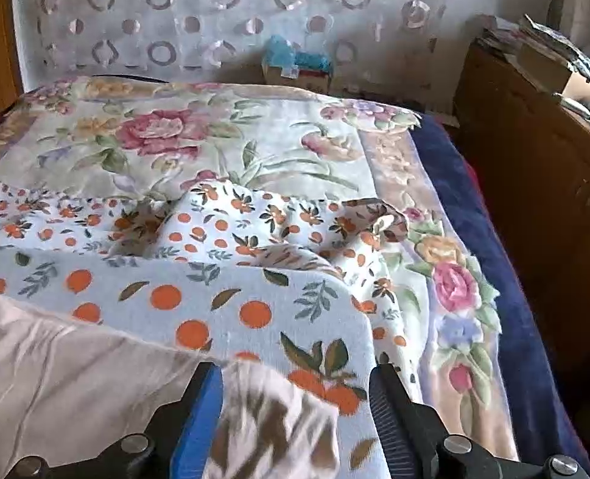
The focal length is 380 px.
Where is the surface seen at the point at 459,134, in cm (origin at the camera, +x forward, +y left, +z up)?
(175.9, -80.9, 54.0)

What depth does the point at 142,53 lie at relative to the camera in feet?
5.549

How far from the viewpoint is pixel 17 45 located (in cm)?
150.0

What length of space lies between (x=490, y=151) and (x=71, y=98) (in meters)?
1.584

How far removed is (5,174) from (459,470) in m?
0.893

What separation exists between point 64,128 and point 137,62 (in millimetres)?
1117

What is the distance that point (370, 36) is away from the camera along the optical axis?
5.459 feet

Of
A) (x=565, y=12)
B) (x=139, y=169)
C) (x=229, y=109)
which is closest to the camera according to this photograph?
(x=139, y=169)

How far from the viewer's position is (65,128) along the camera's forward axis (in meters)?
0.817

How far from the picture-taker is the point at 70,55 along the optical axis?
5.376ft

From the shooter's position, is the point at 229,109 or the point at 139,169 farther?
the point at 229,109

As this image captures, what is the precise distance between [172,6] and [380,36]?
995 mm

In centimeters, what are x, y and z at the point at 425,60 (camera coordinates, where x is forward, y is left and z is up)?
(171.5, -64.1, 90.8)

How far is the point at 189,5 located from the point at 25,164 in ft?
4.224

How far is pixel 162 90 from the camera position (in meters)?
1.014

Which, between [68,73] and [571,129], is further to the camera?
[68,73]

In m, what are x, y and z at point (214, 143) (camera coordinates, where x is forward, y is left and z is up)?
(0.798, 0.171, 0.207)

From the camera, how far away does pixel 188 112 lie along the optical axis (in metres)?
0.901

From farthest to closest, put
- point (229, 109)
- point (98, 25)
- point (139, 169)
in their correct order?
point (98, 25) → point (229, 109) → point (139, 169)

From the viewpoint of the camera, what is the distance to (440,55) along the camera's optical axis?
1691 millimetres

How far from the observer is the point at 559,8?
1.292m

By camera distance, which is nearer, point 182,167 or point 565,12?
point 182,167

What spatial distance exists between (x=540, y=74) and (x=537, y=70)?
2.6cm
